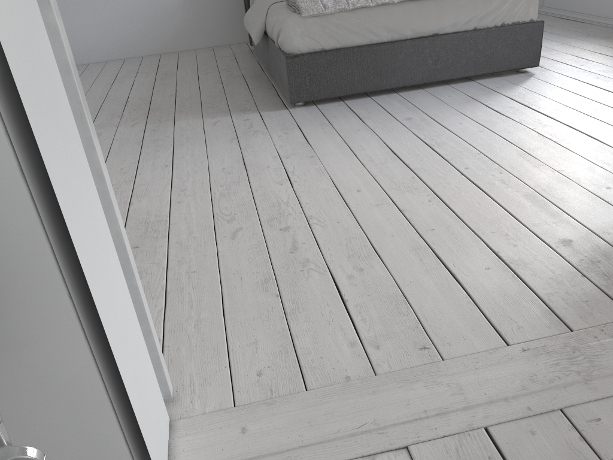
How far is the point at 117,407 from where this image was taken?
3.01 feet

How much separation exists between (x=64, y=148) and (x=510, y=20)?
318cm

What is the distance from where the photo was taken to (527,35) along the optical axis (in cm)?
332

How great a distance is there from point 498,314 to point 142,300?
924 mm

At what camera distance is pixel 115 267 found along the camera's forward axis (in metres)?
0.97

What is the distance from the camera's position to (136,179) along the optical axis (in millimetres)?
2496

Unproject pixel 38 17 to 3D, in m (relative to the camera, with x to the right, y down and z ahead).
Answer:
(-0.39, -0.31, 0.78)

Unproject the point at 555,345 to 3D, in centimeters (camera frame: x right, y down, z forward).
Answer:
(61, 29, 131)

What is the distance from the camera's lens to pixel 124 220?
2.14m

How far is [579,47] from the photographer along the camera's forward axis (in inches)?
154

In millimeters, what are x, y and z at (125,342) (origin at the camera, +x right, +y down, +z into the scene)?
(-321, 204, 942)

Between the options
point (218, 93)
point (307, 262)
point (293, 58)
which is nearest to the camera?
point (307, 262)

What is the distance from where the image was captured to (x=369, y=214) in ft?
6.53

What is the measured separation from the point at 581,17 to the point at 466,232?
3979 millimetres

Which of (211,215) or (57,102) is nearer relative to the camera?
(57,102)

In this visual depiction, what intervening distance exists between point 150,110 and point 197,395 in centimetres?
265

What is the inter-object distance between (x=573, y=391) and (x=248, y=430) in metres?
0.73

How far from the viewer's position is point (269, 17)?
3.53 metres

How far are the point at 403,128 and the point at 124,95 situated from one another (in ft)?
7.39

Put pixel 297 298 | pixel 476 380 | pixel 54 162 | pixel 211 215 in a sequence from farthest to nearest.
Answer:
1. pixel 211 215
2. pixel 297 298
3. pixel 476 380
4. pixel 54 162

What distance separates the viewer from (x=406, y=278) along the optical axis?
1.62 m

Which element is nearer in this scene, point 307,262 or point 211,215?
point 307,262

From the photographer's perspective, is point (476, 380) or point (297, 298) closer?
point (476, 380)
